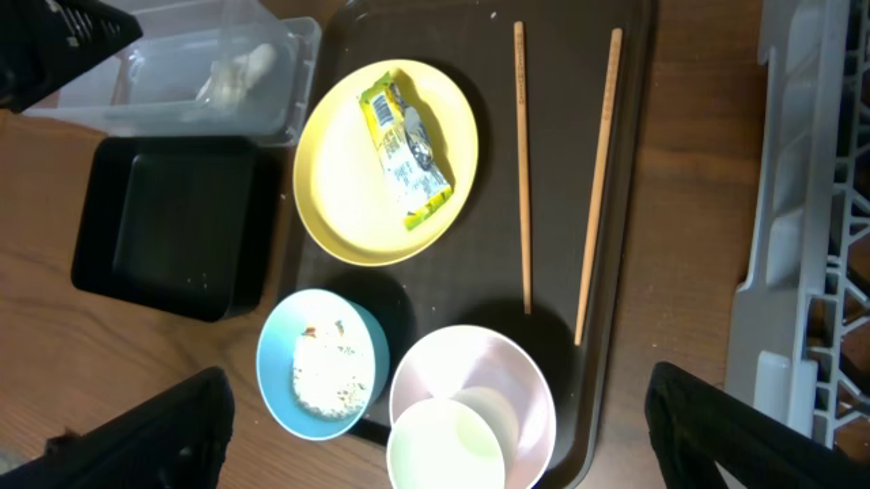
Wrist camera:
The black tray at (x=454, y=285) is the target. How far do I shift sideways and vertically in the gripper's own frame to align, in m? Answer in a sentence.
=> Aligning the claw with the black tray at (x=454, y=285) in gripper coordinates takes 0.02 m to the right and 0.11 m down.
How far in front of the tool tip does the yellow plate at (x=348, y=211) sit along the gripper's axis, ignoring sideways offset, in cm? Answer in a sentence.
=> Along where the gripper points, the separation between its tips and the yellow plate at (x=348, y=211) is 32 cm.
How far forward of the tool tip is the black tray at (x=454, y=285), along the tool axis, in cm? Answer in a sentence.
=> The forward offset of the black tray at (x=454, y=285) from the gripper's fingertips along the approach axis is 24 cm.
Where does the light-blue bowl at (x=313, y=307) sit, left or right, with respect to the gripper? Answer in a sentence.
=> To reach the light-blue bowl at (x=313, y=307), the hand has to go left.
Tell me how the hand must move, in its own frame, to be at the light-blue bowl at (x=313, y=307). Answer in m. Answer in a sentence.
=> The TCP reaches the light-blue bowl at (x=313, y=307) after a tool-frame translation of 0.11 m to the left, 0.15 m down and 0.27 m forward.
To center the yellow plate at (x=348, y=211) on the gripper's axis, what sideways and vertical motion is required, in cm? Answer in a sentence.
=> To line the gripper up with the yellow plate at (x=348, y=211) in its own frame, it should move 8 cm to the left and 7 cm down.
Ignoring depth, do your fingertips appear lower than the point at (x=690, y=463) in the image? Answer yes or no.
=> No.
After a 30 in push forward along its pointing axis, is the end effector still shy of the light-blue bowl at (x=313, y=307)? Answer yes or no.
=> No
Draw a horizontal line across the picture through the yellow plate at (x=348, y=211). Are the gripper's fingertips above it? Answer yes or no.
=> No.
